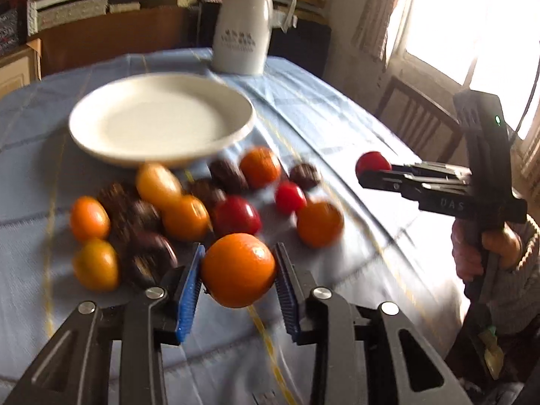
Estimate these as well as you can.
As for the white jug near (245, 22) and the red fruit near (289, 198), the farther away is the white jug.
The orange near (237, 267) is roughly 3.2 cm across.
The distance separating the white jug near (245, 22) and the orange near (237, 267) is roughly 54.5 cm.
